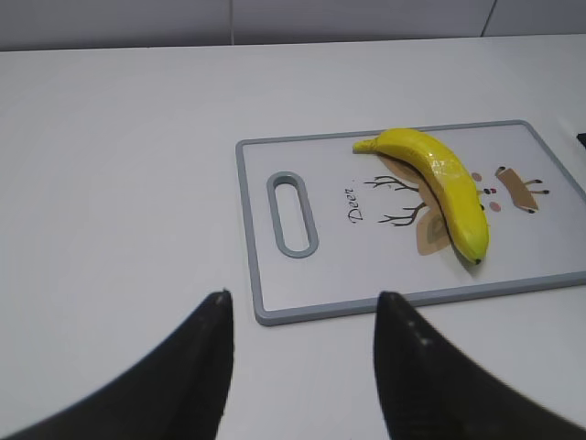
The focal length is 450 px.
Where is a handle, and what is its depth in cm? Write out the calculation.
Pixel: (281, 178)
Endpoints: (272, 218), (310, 211)
Span in pixels = √((310 - 272)² + (218 - 211)²) = 39 px
Physical span ≈ 3.9 cm
Distance from the camera = focal length × physical span / span in pixels = 450 × 3.9 / 39 = 45.0 cm
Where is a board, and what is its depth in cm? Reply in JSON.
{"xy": [375, 237], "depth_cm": 42.7}
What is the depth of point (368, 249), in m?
0.418
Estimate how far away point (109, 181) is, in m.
0.468
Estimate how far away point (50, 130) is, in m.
0.519
